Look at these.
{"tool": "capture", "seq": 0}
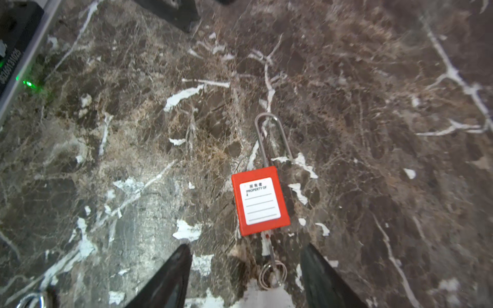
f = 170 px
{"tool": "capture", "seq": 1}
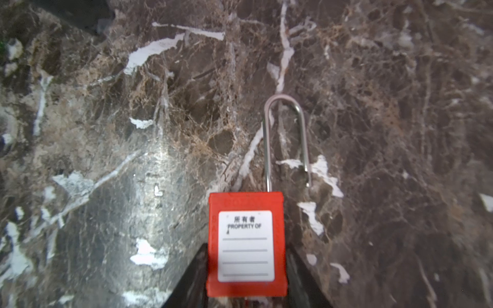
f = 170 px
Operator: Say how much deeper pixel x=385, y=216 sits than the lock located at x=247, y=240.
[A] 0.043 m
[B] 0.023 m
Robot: B
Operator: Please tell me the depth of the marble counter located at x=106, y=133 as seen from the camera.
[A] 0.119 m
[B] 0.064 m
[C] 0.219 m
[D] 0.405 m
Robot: A
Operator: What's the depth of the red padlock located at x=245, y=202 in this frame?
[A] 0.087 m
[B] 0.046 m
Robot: A
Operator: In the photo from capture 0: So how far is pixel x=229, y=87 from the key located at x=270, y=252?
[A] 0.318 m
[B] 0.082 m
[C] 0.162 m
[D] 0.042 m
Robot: C
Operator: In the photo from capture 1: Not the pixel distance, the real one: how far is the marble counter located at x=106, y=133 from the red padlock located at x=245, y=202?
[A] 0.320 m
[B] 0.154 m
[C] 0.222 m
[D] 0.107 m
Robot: D
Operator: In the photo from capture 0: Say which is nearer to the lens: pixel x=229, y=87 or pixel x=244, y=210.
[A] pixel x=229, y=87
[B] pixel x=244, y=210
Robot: B
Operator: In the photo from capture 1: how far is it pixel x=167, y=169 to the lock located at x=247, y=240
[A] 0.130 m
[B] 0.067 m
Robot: B
